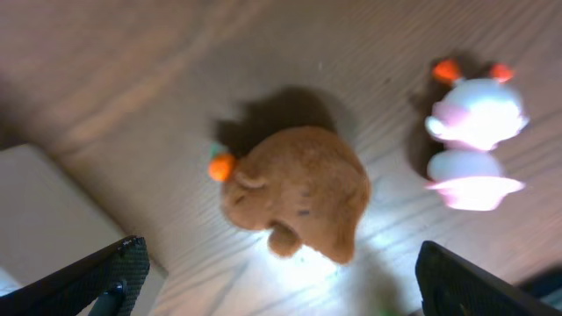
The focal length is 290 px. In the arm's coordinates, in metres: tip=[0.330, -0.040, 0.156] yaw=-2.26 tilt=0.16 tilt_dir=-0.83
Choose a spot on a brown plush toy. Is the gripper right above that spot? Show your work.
Brown plush toy: pixel (297, 184)
Where the gripper would land: (275, 165)
Gap right in the picture: about 0.015 m
Gap up in the picture: about -0.012 m
Picture right, in the arm's axes = (cos(yaw), sin(yaw)) = (cos(-2.26), sin(-2.26)) = (-0.636, -0.772)
Picture up, in the arm's axes = (-sin(yaw), cos(yaw)) = (0.772, -0.636)
Move = gap right * picture right + gap up * picture up = 0.015 * (-0.636, -0.772) + (-0.012) * (0.772, -0.636) = (-0.019, -0.004) m
New position = tip + move = (0.330, -0.040) + (-0.019, -0.004) = (0.311, -0.044) m
Distance to move = sqrt((-0.019)^2 + (-0.004)^2) = 0.019 m
Lined up (within 0.02 m)? 0.019 < 0.02, so yes
